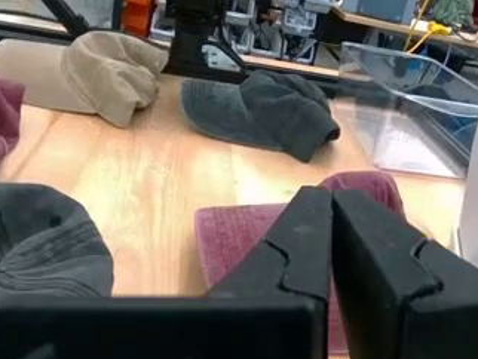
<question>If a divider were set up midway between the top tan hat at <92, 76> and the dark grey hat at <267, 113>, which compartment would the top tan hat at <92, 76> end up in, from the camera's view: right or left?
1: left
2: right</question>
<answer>1</answer>
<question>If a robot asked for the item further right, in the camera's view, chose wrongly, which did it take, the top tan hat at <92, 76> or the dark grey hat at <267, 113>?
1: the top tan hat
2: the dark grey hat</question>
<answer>1</answer>
